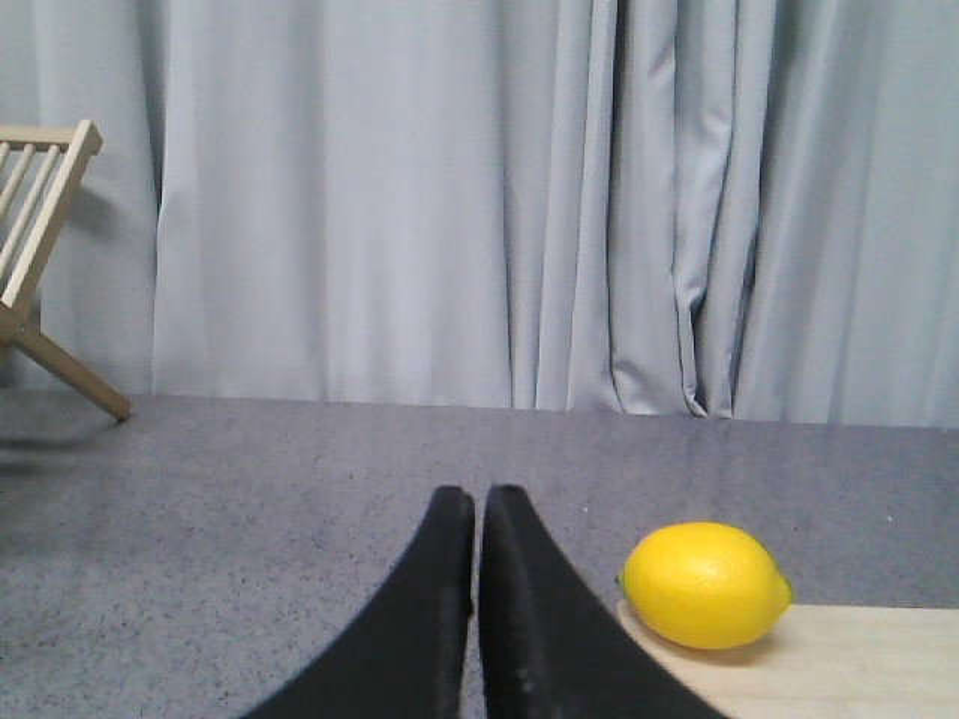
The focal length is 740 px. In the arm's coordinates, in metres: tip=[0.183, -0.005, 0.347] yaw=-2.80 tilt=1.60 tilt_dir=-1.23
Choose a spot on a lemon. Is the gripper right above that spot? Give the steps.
Lemon: at (700, 583)
Where the gripper would land: below the picture
Offset right in the picture ~ 0.132 m
Offset up in the picture ~ 0.231 m
Picture right, in the arm's axes = (cos(yaw), sin(yaw)) = (cos(-2.80), sin(-2.80)) = (-0.942, -0.335)
Picture up, in the arm's axes = (-sin(yaw), cos(yaw)) = (0.335, -0.942)
Move = offset right * picture right + offset up * picture up = 0.132 * (-0.942, -0.335) + 0.231 * (0.335, -0.942) = (-0.047, -0.262) m
Goal = tip + move = (0.183, -0.005) + (-0.047, -0.262) = (0.136, -0.267) m
Length of the move = sqrt((-0.047)**2 + (-0.262)**2) = 0.266 m
Lined up (within 0.02 m)? 0.266 >= 0.02, so no
